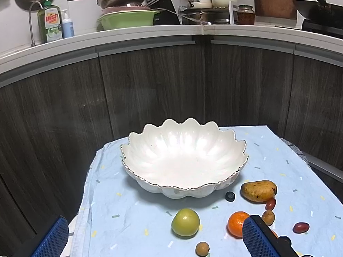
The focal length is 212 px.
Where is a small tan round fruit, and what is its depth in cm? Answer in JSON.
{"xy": [202, 249], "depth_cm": 29.9}
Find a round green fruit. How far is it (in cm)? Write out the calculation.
Location: (185, 222)
Edge pixels: (177, 236), (194, 211)
Size in the image = √((194 - 177)² + (236 - 211)²) = 30 px
True size ≈ 4.9 cm
Depth = focal length × true size / size in the image = 212 × 4.9 / 30 = 34.6 cm
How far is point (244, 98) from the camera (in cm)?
70.8
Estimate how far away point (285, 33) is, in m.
0.449
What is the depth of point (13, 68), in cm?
41.4
